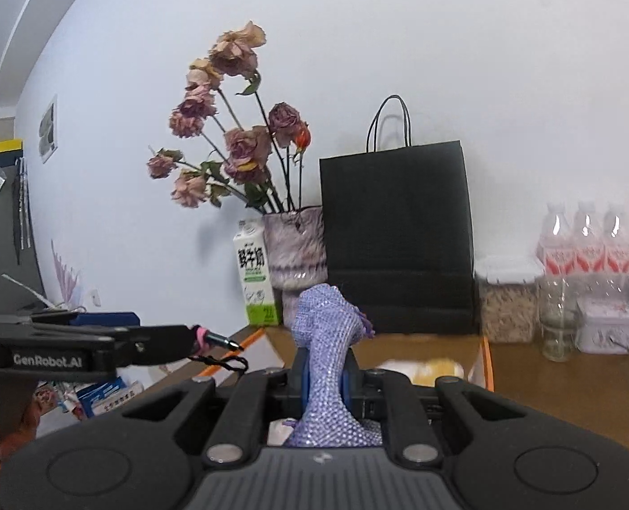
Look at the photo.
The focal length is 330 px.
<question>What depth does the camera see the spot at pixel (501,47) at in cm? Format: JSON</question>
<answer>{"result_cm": 44.8}</answer>
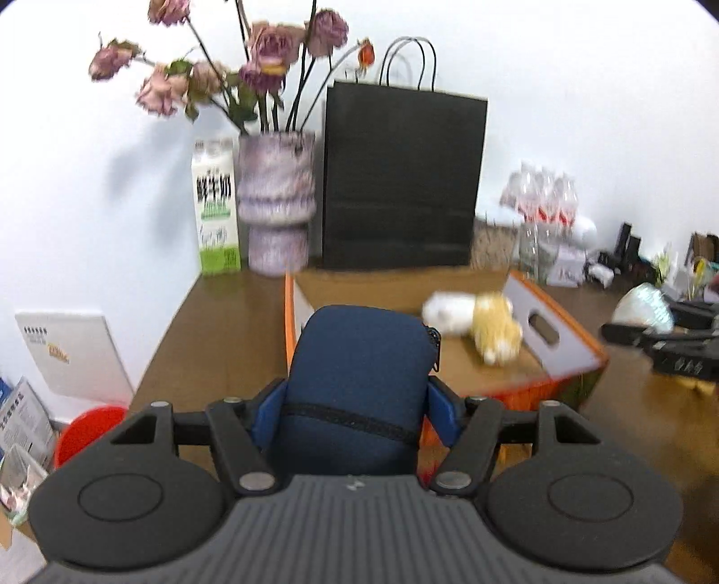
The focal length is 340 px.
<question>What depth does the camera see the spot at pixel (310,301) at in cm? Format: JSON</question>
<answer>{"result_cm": 43.9}</answer>
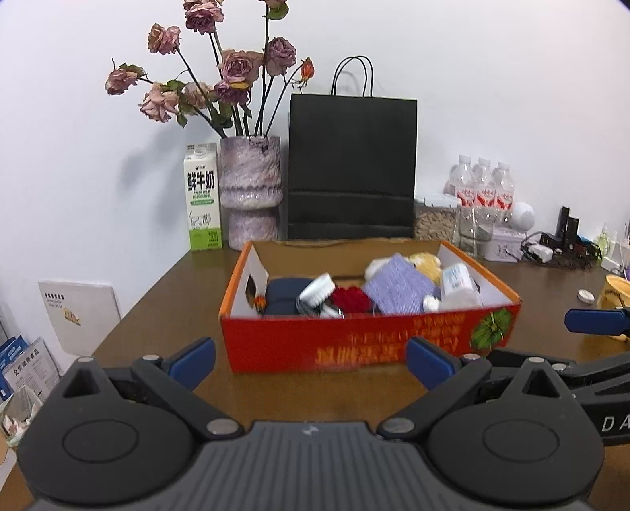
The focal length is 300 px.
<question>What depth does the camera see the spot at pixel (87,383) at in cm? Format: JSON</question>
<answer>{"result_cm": 7.0}</answer>
